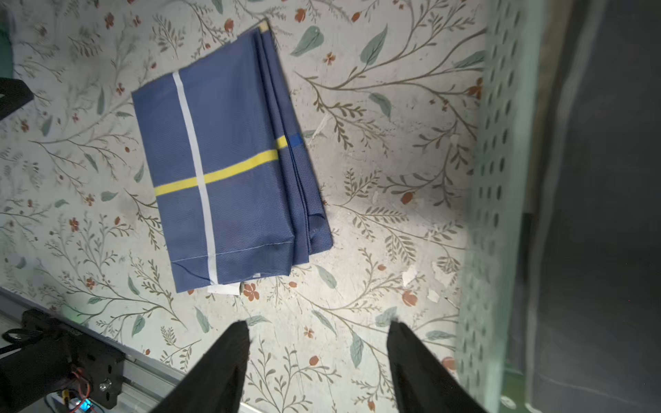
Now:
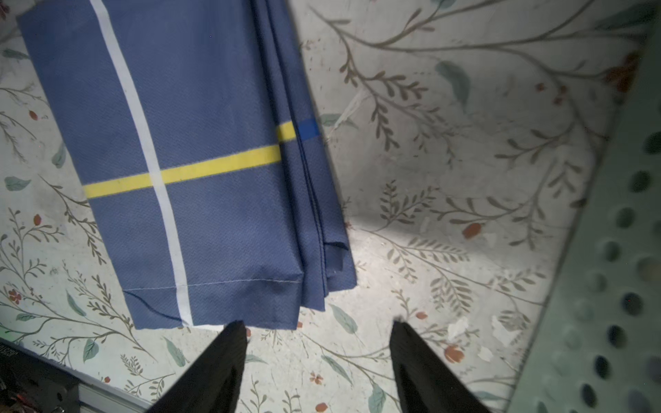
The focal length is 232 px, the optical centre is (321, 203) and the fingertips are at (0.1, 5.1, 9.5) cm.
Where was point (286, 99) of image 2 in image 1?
[281, 123]
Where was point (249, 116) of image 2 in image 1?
[259, 133]
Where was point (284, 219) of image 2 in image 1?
[280, 198]
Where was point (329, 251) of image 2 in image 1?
[311, 220]
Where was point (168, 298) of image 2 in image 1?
[202, 264]
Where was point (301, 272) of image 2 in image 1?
[292, 235]
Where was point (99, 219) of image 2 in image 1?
[162, 209]
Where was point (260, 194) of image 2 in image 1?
[265, 184]
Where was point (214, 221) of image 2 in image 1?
[235, 207]
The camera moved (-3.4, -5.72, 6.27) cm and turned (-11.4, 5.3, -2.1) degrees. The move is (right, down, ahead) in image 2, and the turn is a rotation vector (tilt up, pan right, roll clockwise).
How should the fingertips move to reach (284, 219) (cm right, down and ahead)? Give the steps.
In image 1: (280, 198)
Lens distortion: small
With the camera's turn undone = (280, 198) rotated by (11.4, -5.3, 2.1) degrees = (257, 148)
Shift in y = 148 − 219 = -71 px
Pixels from centre = 148 − 203 = -55 px
Depth = (focal length × move down − pixels from centre × move ahead) / shift = (232 × (-5.72) − (-55) × 6.27) / (-71) = (-1327.04 − (-344.85)) / (-71) = -982.19 / (-71) = 13.8 cm
Right of the camera = (x − centre x) × depth / focal length = (284 − 321) × 13.8 / 232 = -2.2 cm
Down from the camera = (y − centre y) × depth / focal length = (219 − 203) × 13.8 / 232 = 1.0 cm
From the fingertips = (right, down, depth) − fingertips = (-2.2, 1.0, 13.8) − (0.1, 5.1, 9.5) = (-2.3, -4.1, 4.3) cm
Would closing now pinch that exact spot? no
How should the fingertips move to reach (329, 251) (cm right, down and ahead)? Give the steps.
In image 1: (311, 220)
Lens distortion: small
With the camera's turn undone = (311, 220) rotated by (11.4, -5.3, 2.1) degrees = (289, 173)
Shift in y = 173 − 251 = -78 px
Pixels from centre = 173 − 203 = -30 px
Depth = (focal length × move down − pixels from centre × move ahead) / shift = (232 × (-5.72) − (-30) × 6.27) / (-78) = (-1327.04 − (-188.1)) / (-78) = -1138.94 / (-78) = 14.6 cm
Right of the camera ≈ 0.5 cm
Down from the camera ≈ 2.8 cm
From the fingertips = (right, down, depth) − fingertips = (0.5, 2.8, 14.6) − (0.1, 5.1, 9.5) = (0.4, -2.3, 5.1) cm
Would closing now pinch that exact spot? no
